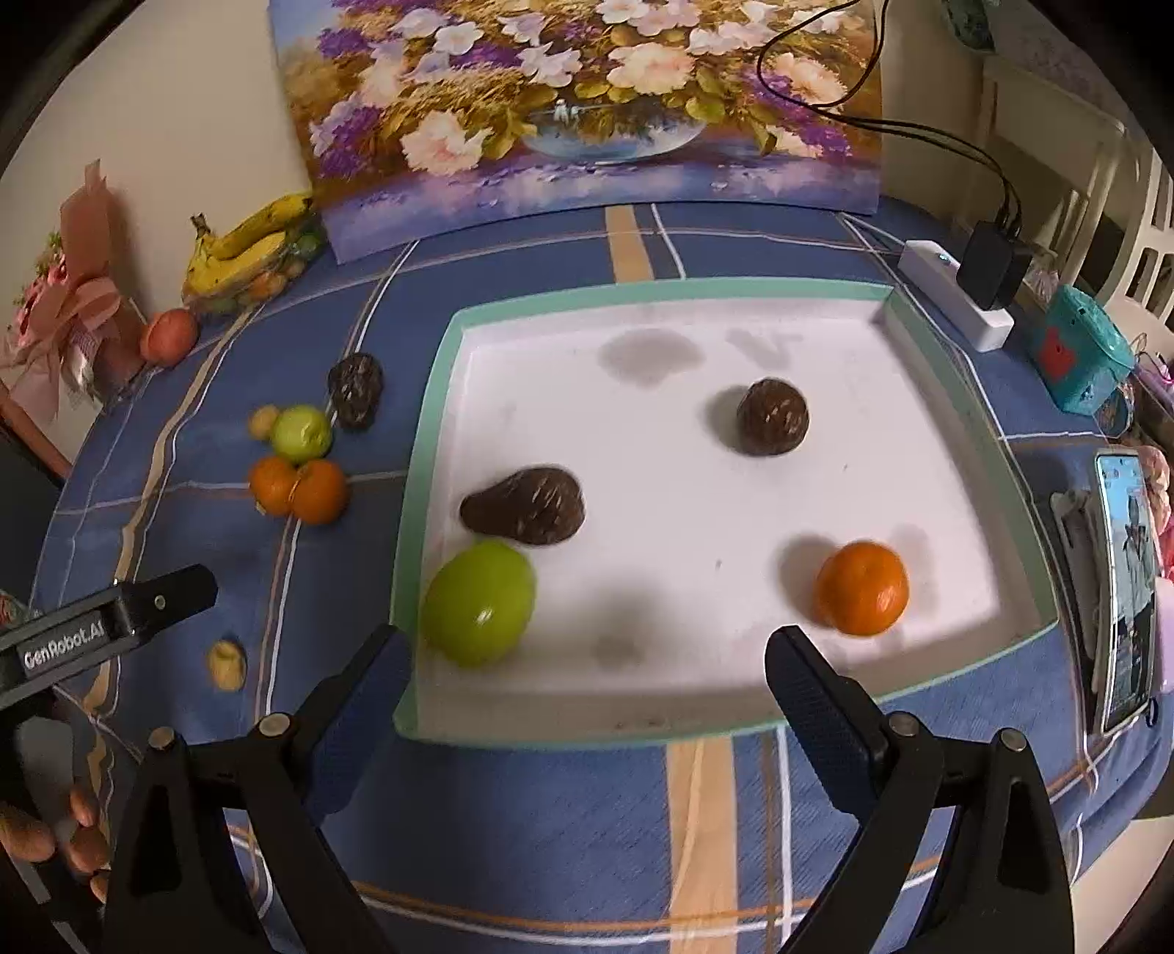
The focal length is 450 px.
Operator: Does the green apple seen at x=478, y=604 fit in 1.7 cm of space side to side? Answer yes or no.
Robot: no
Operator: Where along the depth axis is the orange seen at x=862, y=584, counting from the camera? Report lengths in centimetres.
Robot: ~13.8 cm
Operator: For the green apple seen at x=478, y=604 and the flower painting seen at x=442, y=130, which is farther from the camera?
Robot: the flower painting
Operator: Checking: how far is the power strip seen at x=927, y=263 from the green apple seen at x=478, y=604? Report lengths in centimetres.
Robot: ~41.0 cm
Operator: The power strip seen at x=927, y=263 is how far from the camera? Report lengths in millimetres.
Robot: ~253 mm
